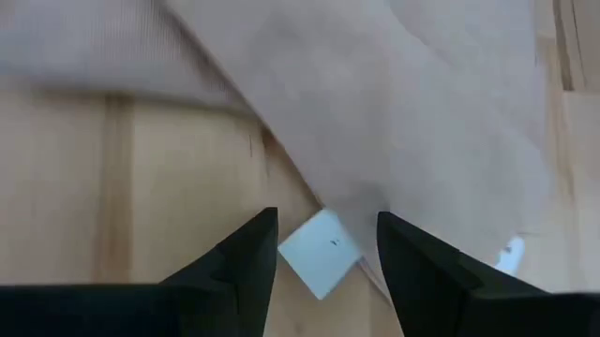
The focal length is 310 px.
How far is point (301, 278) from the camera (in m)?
0.11
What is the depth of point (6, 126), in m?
0.09
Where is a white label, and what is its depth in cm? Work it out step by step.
Pixel: (318, 255)
Edge pixels: (301, 225), (343, 276)
Span in pixels = √((343 − 301)² + (276 − 225)²) = 66 px
Real span ≈ 2.6 cm
Distance = focal length × real span ÷ span in pixels = 310 × 2.6 ÷ 66 = 12.2 cm
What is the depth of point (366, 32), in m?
0.13
